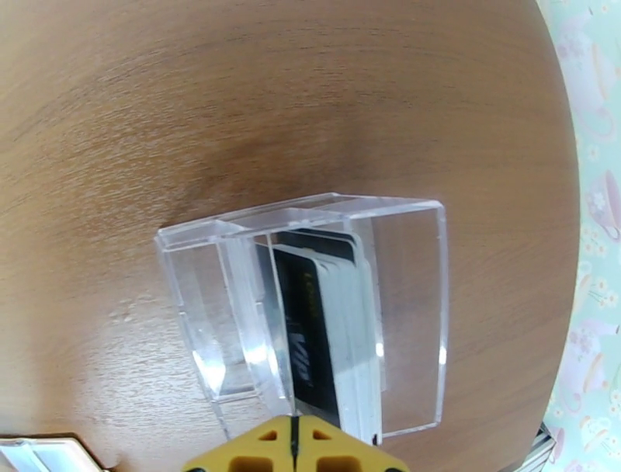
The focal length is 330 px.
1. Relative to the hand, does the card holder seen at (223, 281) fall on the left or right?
Left
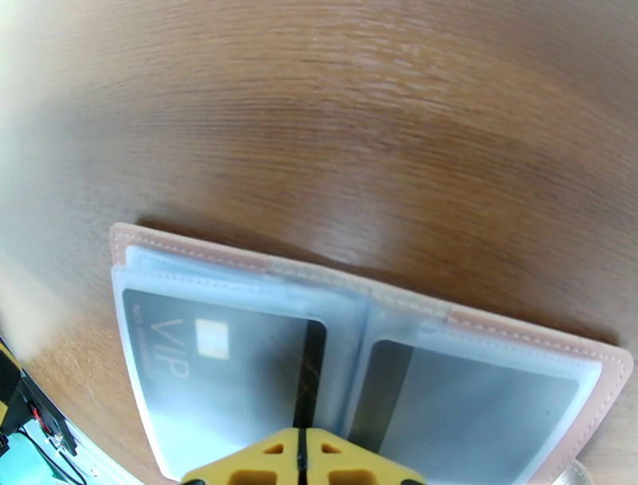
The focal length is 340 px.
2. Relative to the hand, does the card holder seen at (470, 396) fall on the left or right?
Right
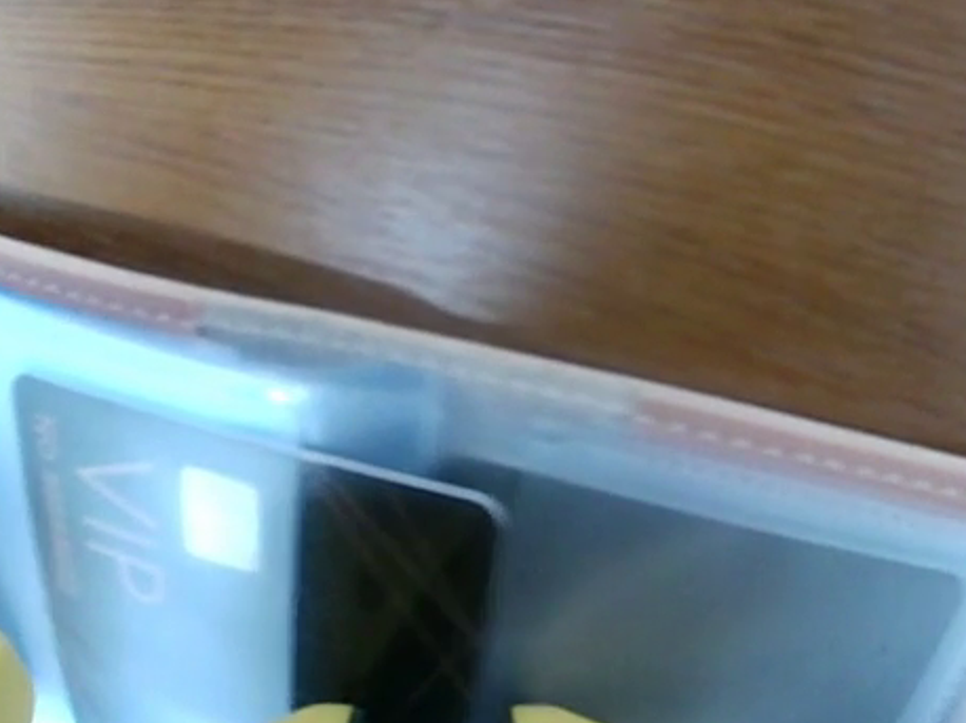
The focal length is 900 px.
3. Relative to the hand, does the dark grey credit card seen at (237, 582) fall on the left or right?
Left
